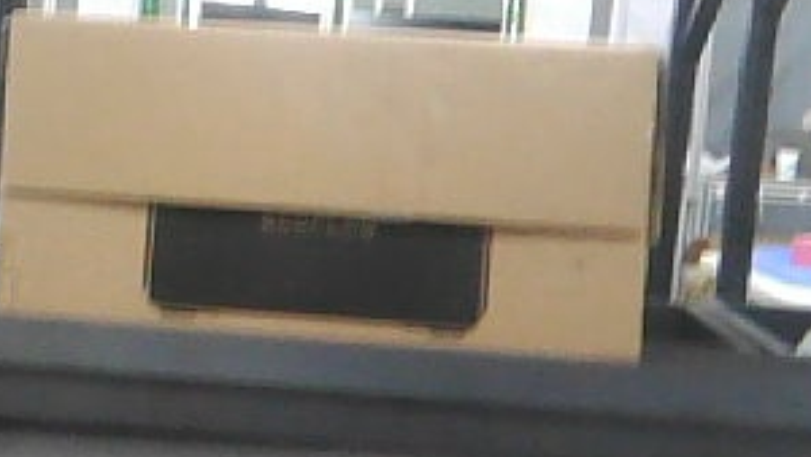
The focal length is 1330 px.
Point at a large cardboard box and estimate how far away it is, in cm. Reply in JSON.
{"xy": [225, 179], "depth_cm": 91.2}
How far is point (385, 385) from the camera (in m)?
0.926
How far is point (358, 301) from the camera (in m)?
0.938
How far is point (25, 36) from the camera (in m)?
0.949
